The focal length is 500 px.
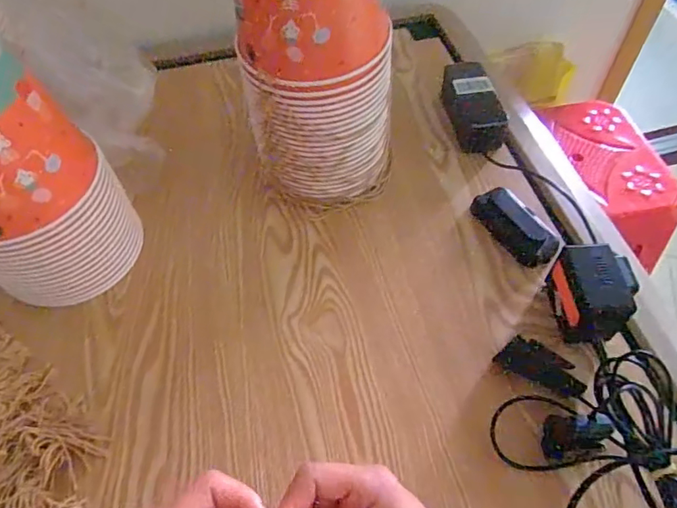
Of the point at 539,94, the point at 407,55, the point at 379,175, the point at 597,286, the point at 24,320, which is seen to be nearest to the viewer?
the point at 597,286

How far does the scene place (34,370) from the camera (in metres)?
0.495

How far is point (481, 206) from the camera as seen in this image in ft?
1.956

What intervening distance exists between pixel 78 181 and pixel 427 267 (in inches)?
14.45

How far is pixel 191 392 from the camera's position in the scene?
487 millimetres

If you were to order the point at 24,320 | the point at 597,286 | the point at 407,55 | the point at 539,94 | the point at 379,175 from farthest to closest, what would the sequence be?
the point at 539,94
the point at 407,55
the point at 379,175
the point at 24,320
the point at 597,286

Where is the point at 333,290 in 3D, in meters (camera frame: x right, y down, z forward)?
(-0.006, 0.041, 0.547)

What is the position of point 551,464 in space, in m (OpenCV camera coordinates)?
(0.183, 0.181, 0.427)

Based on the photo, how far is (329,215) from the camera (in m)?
0.600

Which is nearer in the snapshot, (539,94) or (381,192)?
(381,192)

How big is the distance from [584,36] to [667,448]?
1.032 meters

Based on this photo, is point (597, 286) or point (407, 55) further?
point (407, 55)

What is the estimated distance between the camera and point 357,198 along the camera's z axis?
0.614 m

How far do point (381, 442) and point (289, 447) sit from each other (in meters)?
0.085

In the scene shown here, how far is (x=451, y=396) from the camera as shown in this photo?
0.477 m

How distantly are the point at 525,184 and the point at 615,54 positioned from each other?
78.9 centimetres

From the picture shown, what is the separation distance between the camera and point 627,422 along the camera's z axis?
425mm

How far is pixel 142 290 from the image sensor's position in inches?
22.03

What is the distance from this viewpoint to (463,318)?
1.724ft

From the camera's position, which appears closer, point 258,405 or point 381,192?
point 258,405

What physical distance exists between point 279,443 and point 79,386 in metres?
0.209

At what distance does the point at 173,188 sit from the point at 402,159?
0.986ft

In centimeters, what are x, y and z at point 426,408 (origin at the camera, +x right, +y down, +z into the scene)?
(8.3, 14.7, 47.1)
